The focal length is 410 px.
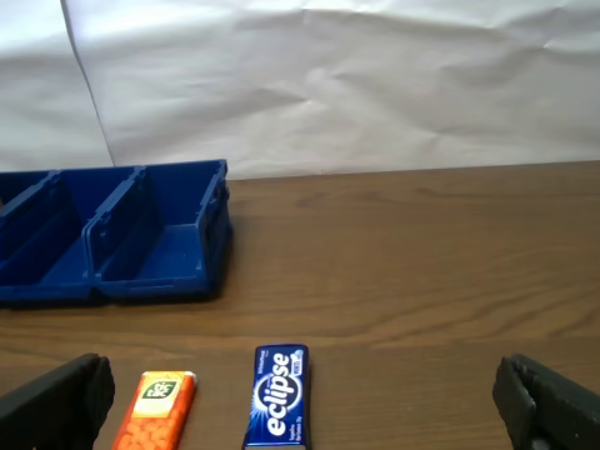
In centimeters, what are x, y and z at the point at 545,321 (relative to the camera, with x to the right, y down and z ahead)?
(20.5, 8.1, 33.5)

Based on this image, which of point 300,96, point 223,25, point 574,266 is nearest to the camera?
point 574,266

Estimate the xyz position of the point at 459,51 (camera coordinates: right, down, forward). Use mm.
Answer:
(213, -232, 543)

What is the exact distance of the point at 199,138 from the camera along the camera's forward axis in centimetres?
59.4

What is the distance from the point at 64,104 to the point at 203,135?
0.621ft

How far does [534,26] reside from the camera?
0.529 m

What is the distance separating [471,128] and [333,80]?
0.717ft

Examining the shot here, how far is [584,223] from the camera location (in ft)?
1.535

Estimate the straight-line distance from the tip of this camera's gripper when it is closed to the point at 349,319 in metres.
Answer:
0.262

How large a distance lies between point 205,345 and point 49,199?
25.7 cm

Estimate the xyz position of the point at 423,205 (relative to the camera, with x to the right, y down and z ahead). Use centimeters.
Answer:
(15.9, -2.5, 52.6)

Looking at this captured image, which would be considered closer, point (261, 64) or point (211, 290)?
point (211, 290)

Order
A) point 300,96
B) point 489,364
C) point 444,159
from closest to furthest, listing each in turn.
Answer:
1. point 489,364
2. point 300,96
3. point 444,159

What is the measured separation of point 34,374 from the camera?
1.052 ft

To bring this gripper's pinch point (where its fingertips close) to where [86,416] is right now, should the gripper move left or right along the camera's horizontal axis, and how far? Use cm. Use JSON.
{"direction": "left", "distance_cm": 4.4}

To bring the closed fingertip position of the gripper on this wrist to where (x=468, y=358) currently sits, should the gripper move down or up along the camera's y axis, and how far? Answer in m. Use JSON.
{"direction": "down", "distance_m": 0.070}

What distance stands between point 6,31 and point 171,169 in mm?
290

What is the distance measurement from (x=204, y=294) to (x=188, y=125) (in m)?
0.290

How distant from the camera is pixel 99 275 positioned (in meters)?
0.356

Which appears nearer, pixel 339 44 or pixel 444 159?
pixel 339 44

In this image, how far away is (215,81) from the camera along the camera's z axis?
1.815ft

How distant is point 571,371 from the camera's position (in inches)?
11.42

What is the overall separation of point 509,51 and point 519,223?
0.794ft

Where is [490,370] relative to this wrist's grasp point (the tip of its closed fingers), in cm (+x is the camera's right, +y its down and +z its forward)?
(13.8, 7.6, 19.7)

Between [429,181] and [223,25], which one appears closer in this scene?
[223,25]

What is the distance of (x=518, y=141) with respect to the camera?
610mm

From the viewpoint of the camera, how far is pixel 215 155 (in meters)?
0.610
